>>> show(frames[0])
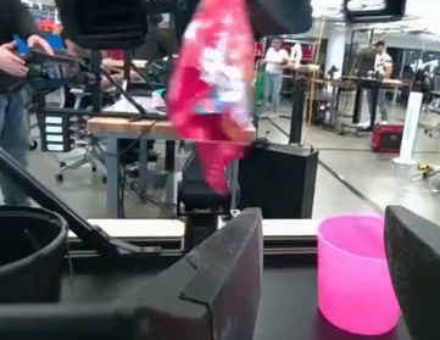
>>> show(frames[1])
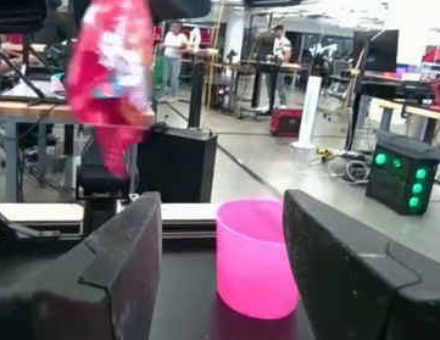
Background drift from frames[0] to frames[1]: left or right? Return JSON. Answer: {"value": "left"}
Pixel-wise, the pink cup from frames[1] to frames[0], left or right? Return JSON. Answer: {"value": "right"}
